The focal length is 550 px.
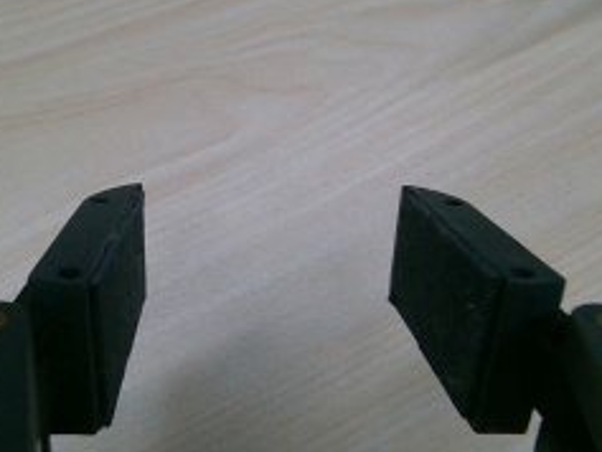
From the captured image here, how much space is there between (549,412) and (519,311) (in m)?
0.013

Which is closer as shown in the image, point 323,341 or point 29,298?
point 29,298

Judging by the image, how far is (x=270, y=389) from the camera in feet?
0.407

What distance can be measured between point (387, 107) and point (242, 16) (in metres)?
0.061

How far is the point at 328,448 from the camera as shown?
119 millimetres

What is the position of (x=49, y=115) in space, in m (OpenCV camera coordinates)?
(-0.076, -0.033, 0.158)

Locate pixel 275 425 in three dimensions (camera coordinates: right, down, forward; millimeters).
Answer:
(-6, 44, 120)

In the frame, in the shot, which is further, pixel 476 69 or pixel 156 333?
pixel 476 69

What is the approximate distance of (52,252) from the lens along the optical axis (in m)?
0.078

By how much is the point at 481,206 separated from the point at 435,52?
0.061 meters

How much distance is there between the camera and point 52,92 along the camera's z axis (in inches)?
6.39

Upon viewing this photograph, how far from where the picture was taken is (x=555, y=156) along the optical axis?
0.554ft

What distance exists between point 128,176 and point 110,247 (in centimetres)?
7.2

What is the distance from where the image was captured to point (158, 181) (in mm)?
149

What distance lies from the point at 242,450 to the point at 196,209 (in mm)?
62

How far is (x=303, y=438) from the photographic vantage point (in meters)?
0.119

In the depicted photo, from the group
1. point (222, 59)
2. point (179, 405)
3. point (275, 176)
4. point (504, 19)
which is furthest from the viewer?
point (504, 19)

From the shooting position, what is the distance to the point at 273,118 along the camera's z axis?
0.543 feet

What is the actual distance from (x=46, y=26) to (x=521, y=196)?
159 mm

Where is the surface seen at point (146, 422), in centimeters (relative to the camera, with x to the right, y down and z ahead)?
(-3.4, 4.3, 11.7)

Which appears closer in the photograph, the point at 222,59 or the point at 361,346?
the point at 361,346

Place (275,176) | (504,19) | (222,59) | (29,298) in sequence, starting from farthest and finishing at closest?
(504,19)
(222,59)
(275,176)
(29,298)

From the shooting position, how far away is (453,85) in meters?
0.180
